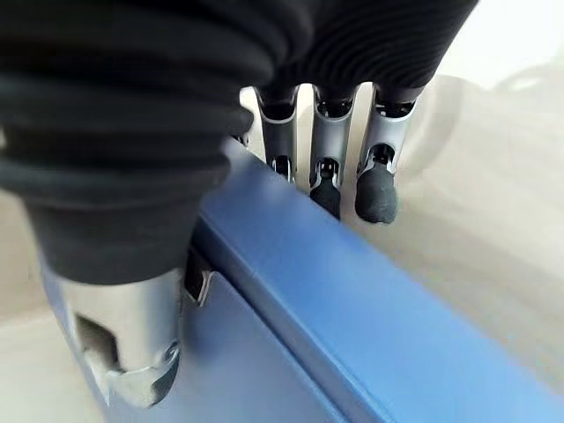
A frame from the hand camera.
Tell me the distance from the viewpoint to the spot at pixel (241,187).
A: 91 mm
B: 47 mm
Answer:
A
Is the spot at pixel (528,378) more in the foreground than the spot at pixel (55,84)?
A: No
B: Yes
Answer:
A
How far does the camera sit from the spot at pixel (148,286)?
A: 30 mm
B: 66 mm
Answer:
B
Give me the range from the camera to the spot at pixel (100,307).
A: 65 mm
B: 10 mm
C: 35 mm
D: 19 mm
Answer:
A
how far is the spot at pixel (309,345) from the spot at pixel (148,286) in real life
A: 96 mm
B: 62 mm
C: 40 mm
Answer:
C
